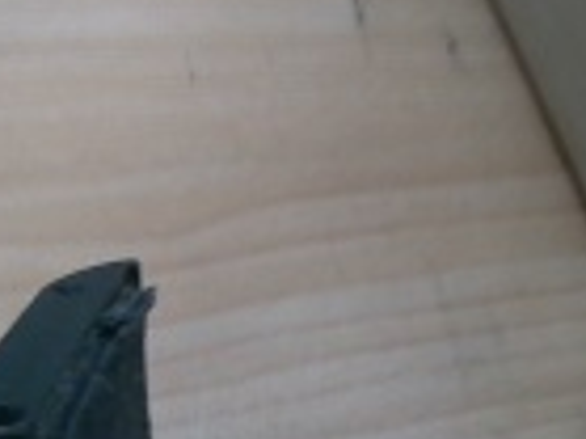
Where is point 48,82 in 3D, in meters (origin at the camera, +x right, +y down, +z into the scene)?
(-0.054, -0.030, 0.203)

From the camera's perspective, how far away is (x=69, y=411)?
0.073m

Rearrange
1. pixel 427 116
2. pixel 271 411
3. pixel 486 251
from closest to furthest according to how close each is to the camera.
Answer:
pixel 271 411
pixel 486 251
pixel 427 116

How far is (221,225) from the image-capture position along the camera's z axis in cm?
18.3

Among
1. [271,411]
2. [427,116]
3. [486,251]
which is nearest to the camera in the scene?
[271,411]

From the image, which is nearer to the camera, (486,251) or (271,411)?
(271,411)

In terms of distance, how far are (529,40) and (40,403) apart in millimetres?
168

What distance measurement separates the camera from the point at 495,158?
20.1 cm

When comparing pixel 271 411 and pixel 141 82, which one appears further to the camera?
pixel 141 82

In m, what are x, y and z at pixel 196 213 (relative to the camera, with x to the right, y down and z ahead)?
(-0.019, -0.001, 0.184)

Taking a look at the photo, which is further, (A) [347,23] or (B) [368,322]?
(A) [347,23]

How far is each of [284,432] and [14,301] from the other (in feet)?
0.181

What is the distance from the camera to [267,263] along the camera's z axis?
0.583ft

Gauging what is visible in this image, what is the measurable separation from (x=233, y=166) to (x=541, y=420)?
8.0cm

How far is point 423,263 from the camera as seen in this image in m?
0.182

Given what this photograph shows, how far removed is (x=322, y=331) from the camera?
169mm

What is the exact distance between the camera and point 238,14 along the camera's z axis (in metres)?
0.222

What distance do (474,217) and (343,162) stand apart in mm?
30

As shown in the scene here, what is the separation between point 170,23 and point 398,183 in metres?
0.068

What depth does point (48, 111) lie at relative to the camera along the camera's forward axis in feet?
0.645

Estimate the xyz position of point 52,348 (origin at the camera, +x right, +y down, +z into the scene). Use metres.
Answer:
(-0.021, 0.011, 0.080)

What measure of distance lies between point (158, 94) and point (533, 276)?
89 mm

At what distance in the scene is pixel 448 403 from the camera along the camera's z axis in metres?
0.163
